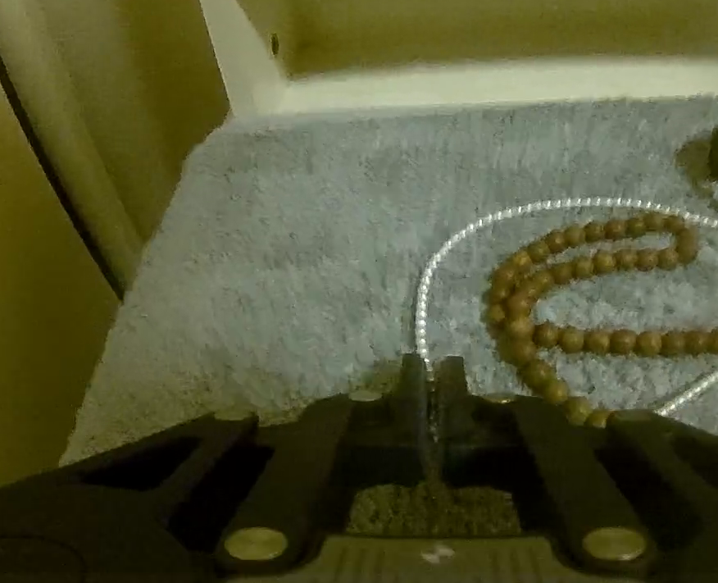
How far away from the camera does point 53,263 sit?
0.383m

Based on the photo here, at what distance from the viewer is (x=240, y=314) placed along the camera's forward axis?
0.209 metres

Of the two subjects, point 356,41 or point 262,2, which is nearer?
point 262,2

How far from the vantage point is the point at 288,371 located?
19.0 centimetres

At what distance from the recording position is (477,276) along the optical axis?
201 mm

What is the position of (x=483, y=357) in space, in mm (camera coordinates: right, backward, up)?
(37, -180, -20)

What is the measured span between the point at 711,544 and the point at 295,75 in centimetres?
31.6

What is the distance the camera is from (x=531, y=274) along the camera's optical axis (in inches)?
7.78

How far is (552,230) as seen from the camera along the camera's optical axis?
0.685 ft

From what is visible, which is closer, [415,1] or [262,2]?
[262,2]

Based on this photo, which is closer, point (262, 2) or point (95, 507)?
point (95, 507)

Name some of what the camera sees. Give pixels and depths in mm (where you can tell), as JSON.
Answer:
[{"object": "pearl string", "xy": [424, 303]}, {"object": "brown bead necklace", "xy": [585, 266]}, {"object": "grey mat", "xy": [289, 259], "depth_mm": 222}]

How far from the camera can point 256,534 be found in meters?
0.066

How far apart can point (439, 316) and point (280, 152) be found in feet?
0.387

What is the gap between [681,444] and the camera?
0.078m

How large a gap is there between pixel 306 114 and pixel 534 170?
11.4 cm

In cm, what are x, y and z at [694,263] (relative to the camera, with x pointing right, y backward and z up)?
(11.4, -18.6, 0.7)

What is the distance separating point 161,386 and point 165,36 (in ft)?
0.863
